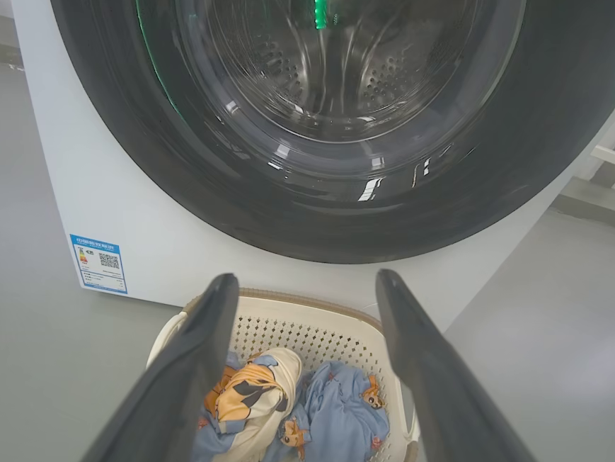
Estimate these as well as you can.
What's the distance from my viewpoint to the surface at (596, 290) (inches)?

around 36 in

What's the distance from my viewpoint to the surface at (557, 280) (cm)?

around 90 cm

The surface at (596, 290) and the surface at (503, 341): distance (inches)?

around 17 in

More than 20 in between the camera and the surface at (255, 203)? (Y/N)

N

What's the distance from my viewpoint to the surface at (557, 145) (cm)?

around 31 cm

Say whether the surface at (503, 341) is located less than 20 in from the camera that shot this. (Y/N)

N

